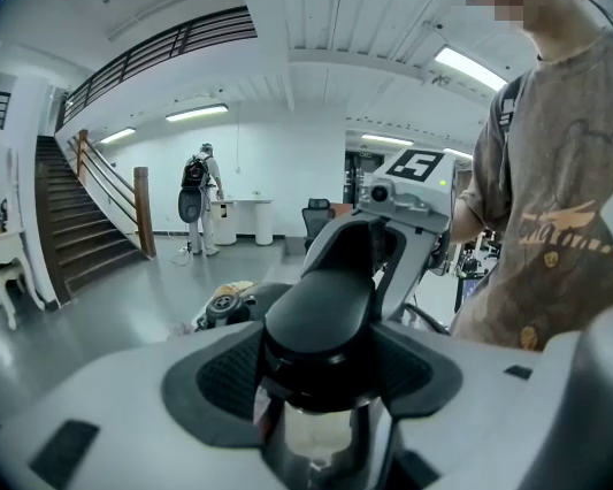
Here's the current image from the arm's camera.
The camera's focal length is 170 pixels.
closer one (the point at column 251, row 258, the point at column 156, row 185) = The point at column 251, row 258
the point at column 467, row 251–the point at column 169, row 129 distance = 6.1m
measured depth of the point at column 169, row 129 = 2.6m
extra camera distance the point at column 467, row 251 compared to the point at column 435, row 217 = 2.1m
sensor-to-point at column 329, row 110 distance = 2.6m
